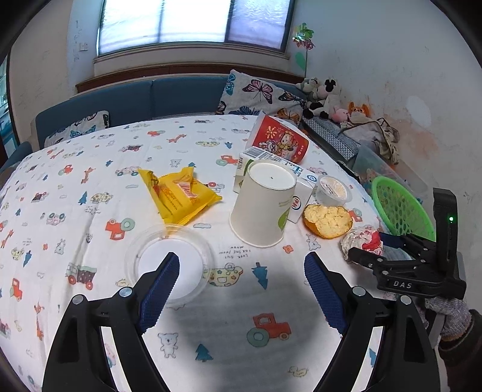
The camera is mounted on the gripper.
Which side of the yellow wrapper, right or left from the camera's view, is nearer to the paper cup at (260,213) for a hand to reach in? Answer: right
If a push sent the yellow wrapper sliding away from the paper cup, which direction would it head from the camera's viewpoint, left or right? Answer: left
